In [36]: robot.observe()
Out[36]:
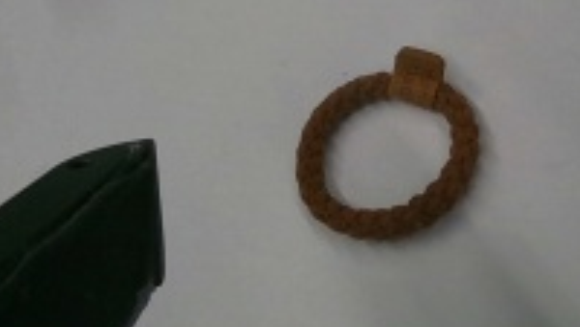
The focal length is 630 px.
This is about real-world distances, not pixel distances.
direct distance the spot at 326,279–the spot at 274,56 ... 7.7 cm.
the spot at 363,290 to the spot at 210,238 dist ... 5.0 cm.
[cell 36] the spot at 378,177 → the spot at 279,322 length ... 4.7 cm.
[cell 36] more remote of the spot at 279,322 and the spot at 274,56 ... The spot at 274,56.
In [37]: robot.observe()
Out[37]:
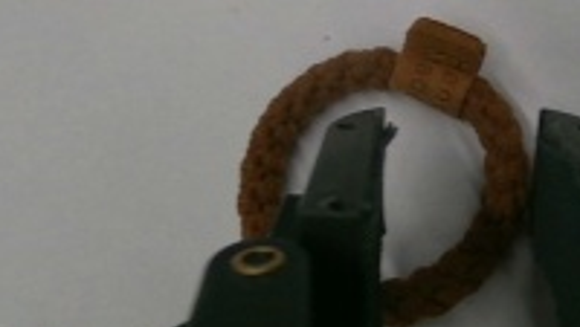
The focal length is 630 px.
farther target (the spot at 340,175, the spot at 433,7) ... The spot at 433,7.
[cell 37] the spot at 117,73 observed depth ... 14.5 cm.
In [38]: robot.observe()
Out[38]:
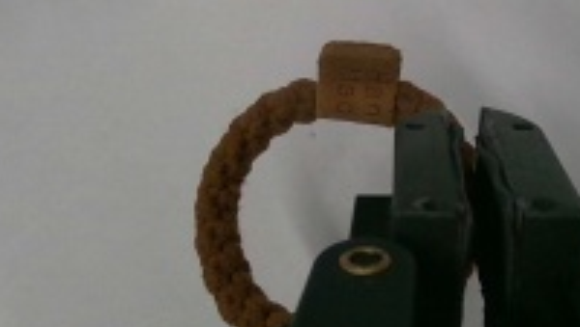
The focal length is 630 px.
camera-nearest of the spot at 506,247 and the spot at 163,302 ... The spot at 506,247.
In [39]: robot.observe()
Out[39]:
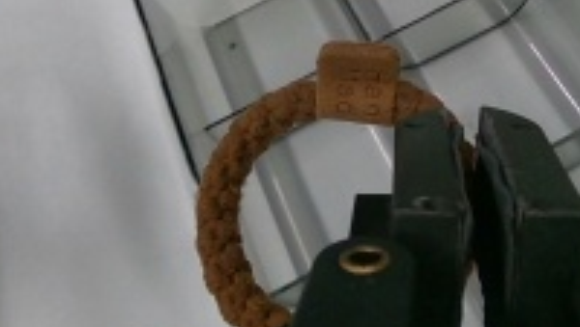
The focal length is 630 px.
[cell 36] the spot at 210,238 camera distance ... 19.4 cm.
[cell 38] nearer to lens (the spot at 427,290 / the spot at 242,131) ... The spot at 427,290.
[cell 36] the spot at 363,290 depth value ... 17.0 cm.
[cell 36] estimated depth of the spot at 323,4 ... 21.1 cm.
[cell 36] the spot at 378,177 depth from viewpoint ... 18.0 cm.
